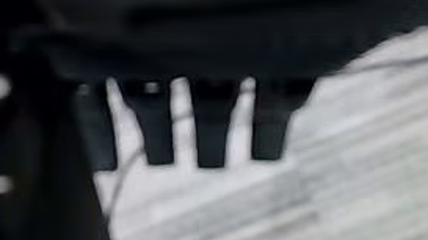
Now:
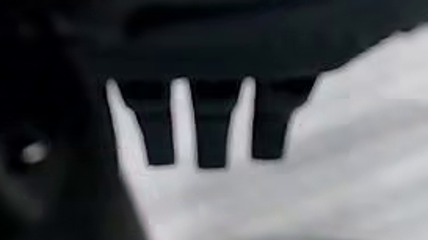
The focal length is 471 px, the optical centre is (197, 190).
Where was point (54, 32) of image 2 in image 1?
on the gripper
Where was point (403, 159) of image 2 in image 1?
hidden
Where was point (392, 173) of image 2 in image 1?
hidden
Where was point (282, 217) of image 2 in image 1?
hidden
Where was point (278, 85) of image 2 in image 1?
on the gripper
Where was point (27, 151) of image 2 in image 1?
on the gripper
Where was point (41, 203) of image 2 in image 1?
on the gripper
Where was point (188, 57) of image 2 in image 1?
on the gripper
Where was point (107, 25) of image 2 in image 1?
on the gripper
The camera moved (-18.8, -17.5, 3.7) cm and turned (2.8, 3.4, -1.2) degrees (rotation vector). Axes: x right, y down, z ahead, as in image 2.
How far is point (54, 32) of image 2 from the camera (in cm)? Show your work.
Same point in image 1: it moves with the camera, so can't triangulate
Estimated depth: about 6.1 cm
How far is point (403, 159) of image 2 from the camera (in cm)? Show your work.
Same point in image 1: hidden, so can't triangulate
Estimated depth: about 59.5 cm
